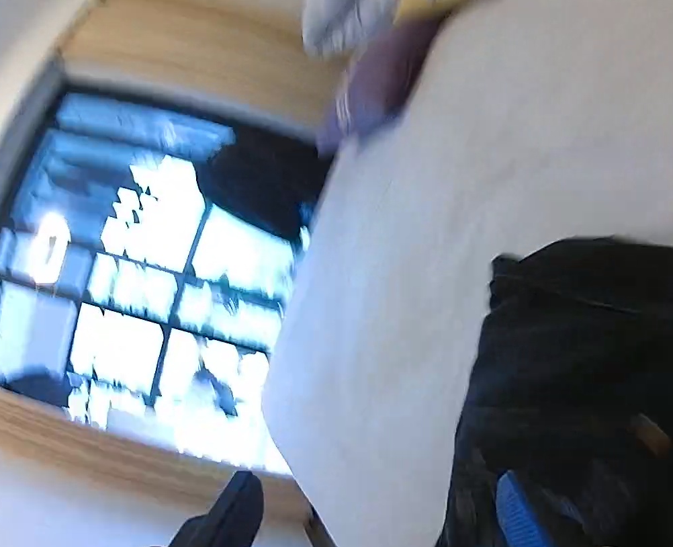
Operator: How far off is the spot at pixel 482,238 from whoever took this picture?
Robot: approx. 330 millimetres
Operator: Checking: how far is the spot at pixel 402,114 from my camera right now?
Robot: approx. 734 millimetres
Operator: How far do you reckon the spot at pixel 240,185 is from the spot at pixel 482,238?
Robot: approx. 1649 millimetres
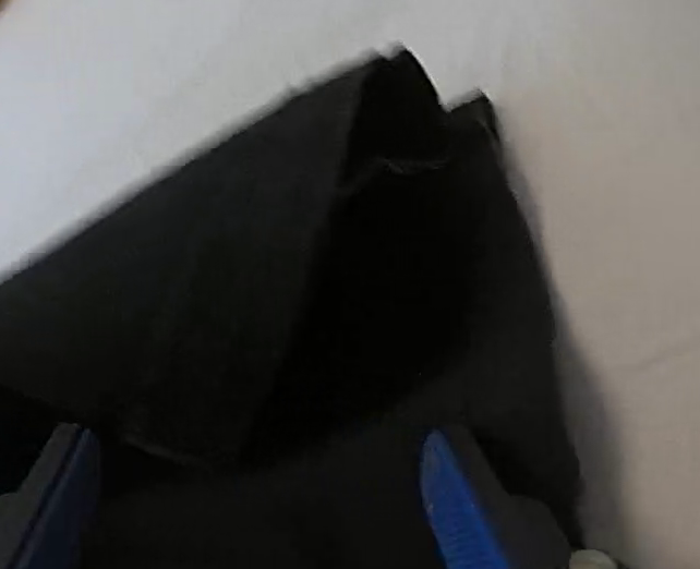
Operator: How far off is the spot at pixel 206,109 from whoever took this picture?
Robot: approx. 267 millimetres
Operator: Checking: how far is the spot at pixel 593,184 from my camera right now?
Robot: approx. 146 millimetres
Operator: How far do you reckon the spot at pixel 179,491 is from the spot at pixel 8,99?
Robot: approx. 466 millimetres
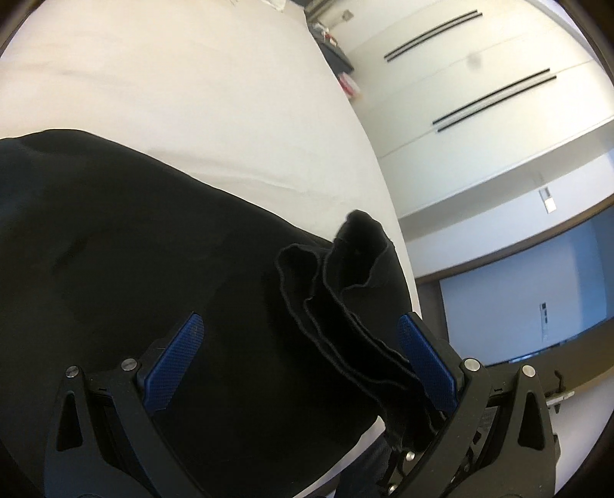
Operator: How far off is the spot at pixel 319,148 from whoever took this picture?
Robot: approx. 329 millimetres
Operator: Checking: how far is the spot at pixel 313,186 from my camera right now?
Robot: approx. 278 millimetres
Operator: How far do you reckon the spot at pixel 188,168 is from the spot at pixel 386,157?
Robot: approx. 1285 millimetres
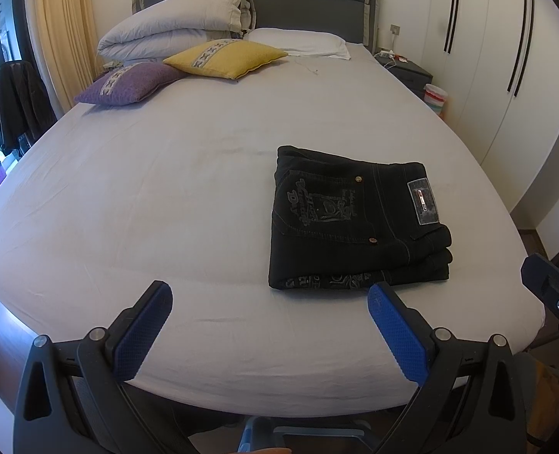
Operator: How far off is the spot at pixel 403,244 from whoever took this picture?
Robot: approx. 267 millimetres
Operator: Checking: how far is the spot at pixel 318,405 from my camera right now?
Robot: approx. 178 millimetres
Operator: How far do you reckon the spot at pixel 318,405 is from the spot at pixel 223,310?
Robot: approx. 138 millimetres
